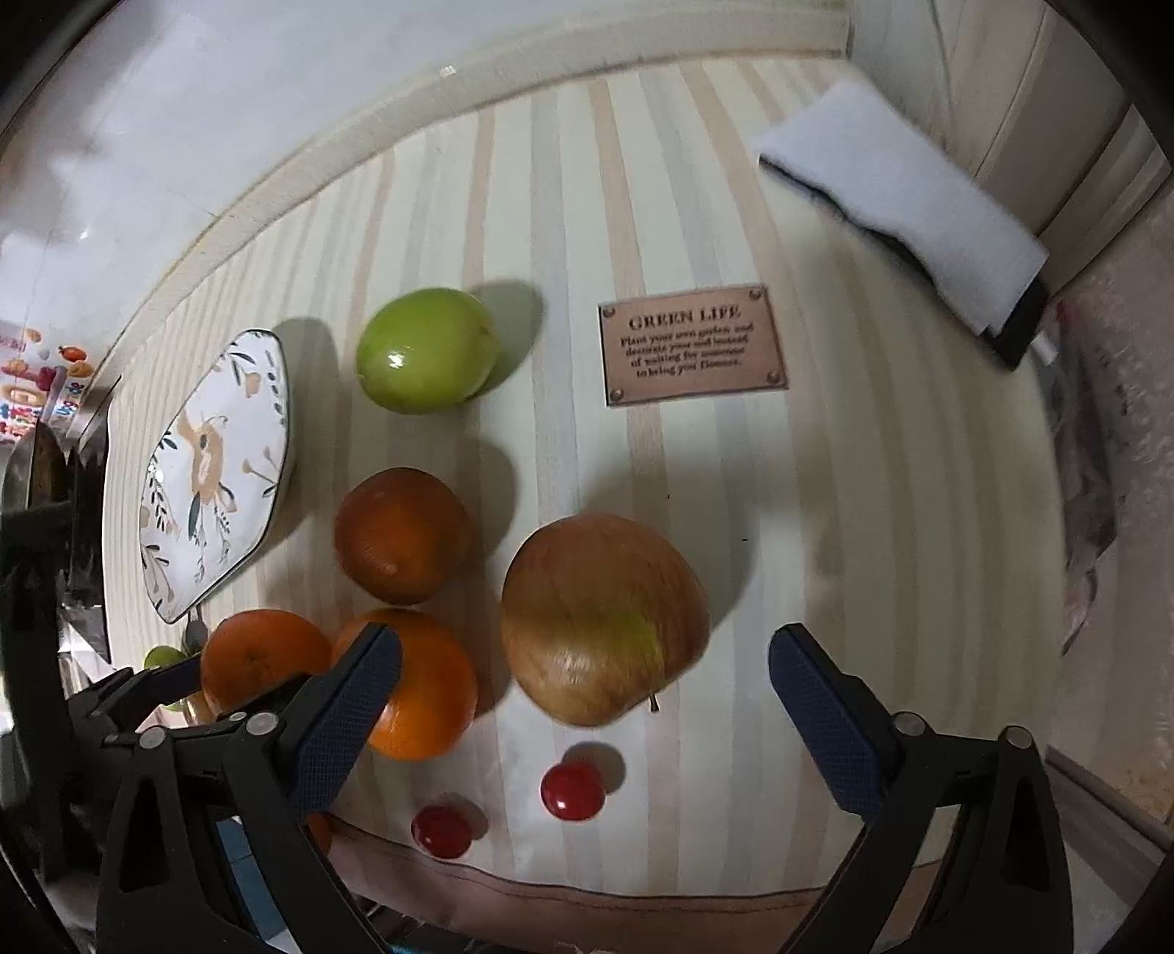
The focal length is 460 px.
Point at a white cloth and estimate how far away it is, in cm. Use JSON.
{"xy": [902, 213], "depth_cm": 13.4}
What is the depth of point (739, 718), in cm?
15.3
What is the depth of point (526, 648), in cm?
12.0
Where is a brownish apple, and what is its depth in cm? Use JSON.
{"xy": [604, 616], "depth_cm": 11.4}
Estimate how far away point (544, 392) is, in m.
0.188
